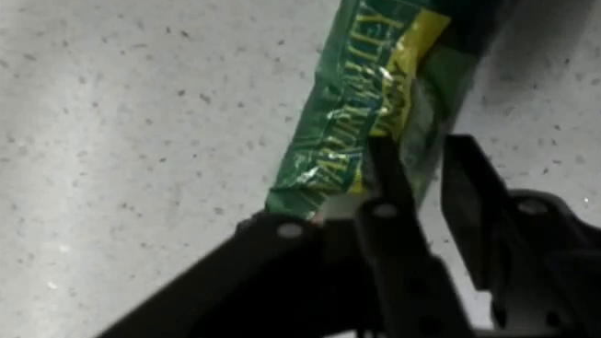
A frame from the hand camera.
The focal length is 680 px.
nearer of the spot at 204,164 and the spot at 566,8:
The spot at 566,8
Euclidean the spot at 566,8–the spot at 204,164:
115 mm
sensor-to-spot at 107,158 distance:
212 mm
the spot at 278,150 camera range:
208 mm
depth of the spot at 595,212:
213 mm
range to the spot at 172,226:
223 mm
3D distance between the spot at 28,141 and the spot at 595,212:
179 mm
